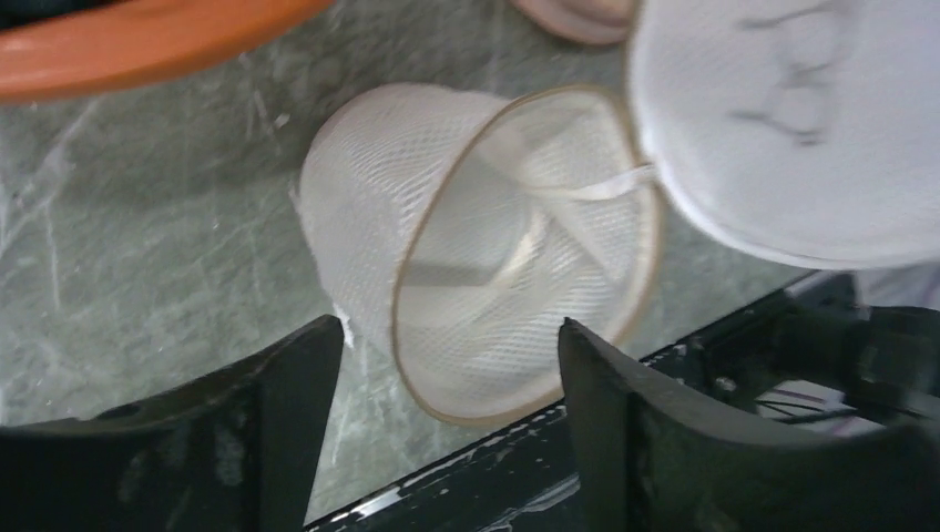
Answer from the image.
1. Starting from the middle of the photo, should the arm slide left or right to avoid the lid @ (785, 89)?
left
2. Which direction, left or right, would you tug the lid to get it nearer the middle of the image?
left
